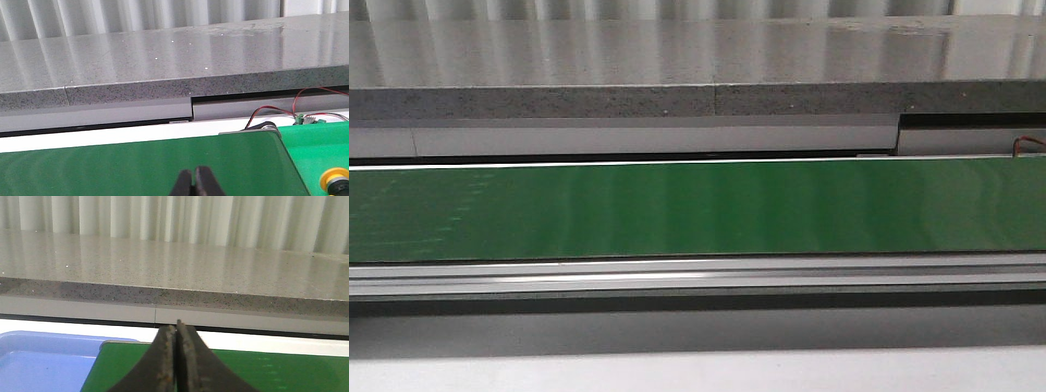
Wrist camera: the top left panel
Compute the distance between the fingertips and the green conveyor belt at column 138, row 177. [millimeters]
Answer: About 223 millimeters.
